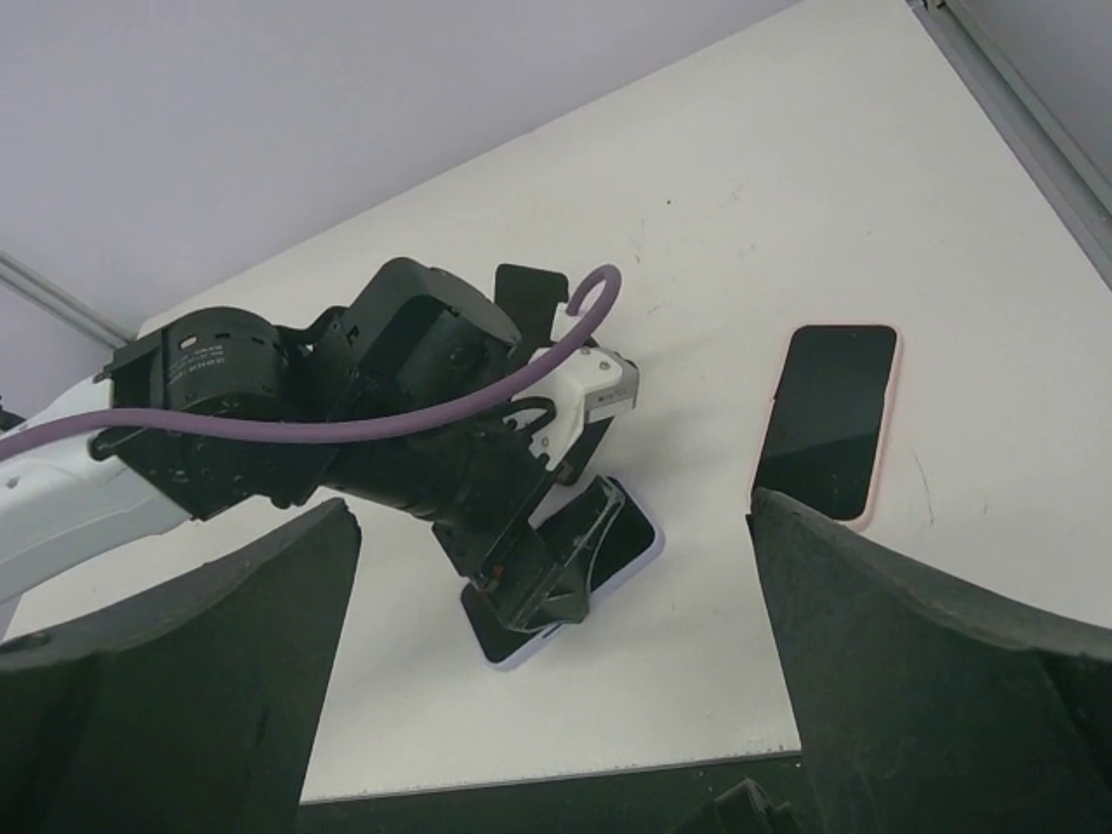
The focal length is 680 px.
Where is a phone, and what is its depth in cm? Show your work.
Pixel: (831, 407)
Edge pixels: (774, 404), (884, 430)
Apparent size = √((884 − 774)² + (430 − 404)²) = 113 px
Actual size ≈ 7.2 cm
Distance from the camera = focal length × actual size / apparent size = 680 × 7.2 / 113 = 43.3 cm
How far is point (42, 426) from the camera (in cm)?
26.2
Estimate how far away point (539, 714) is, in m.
0.433
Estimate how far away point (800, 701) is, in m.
0.119
